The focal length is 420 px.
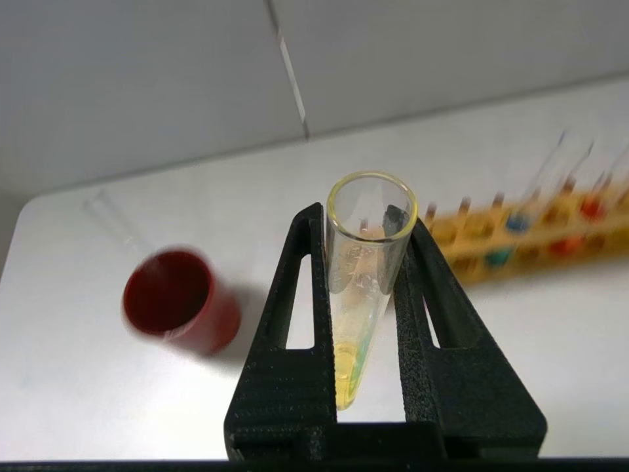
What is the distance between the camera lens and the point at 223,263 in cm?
47.0

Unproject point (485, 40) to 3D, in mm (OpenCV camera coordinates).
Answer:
(176, -201, 427)

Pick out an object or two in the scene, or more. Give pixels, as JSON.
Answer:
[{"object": "tube", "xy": [358, 289]}]

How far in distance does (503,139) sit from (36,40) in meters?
0.483

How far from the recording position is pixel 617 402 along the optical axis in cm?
34.0

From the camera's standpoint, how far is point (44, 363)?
0.450m

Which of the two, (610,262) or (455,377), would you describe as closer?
(455,377)

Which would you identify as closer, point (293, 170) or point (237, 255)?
point (237, 255)

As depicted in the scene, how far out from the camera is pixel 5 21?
36.2cm

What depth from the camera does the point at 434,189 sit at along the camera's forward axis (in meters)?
0.465

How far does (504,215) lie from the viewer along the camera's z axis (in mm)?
340

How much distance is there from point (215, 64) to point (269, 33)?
6.5 cm

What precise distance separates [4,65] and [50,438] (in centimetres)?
35.8

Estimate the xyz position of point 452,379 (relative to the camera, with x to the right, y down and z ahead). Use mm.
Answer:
(24, 25, 74)

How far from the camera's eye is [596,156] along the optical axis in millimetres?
449

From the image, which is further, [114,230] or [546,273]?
[114,230]

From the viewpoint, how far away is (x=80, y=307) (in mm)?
474

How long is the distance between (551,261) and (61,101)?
519 mm
